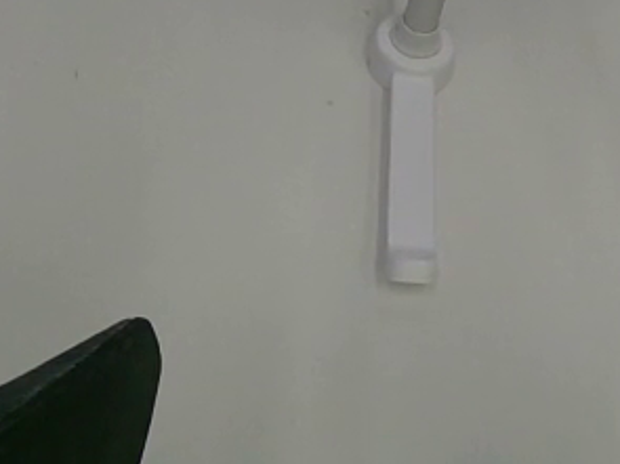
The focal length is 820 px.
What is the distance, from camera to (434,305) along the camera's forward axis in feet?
1.608

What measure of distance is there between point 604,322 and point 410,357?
4.91 inches

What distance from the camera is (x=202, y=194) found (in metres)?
0.525

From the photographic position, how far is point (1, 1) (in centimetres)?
60.1

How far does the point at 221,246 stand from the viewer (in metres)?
0.507

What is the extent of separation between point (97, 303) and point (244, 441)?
0.119 meters

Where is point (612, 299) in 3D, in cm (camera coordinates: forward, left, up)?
(49.5, -19.0, -4.2)

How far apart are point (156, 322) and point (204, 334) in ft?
0.093

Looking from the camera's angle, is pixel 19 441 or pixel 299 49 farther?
pixel 299 49

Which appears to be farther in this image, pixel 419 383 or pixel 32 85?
pixel 32 85

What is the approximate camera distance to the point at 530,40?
60.6cm

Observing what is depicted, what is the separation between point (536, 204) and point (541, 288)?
62mm

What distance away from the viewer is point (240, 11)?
606mm

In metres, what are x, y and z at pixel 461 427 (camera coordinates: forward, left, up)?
(0.452, -0.085, -0.110)

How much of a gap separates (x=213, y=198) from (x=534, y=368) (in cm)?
22.3

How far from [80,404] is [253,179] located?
16.44 inches

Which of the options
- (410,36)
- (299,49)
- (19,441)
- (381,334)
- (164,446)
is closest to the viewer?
(19,441)

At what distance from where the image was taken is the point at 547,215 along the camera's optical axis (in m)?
0.526

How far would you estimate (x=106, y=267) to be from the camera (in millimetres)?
497

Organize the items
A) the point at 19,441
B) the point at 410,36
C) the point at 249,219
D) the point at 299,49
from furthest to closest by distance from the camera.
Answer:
1. the point at 299,49
2. the point at 410,36
3. the point at 249,219
4. the point at 19,441

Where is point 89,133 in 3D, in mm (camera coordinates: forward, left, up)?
(546, 139, 63)

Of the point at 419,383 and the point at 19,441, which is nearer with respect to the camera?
the point at 19,441

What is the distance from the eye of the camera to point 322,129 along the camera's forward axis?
21.83 inches
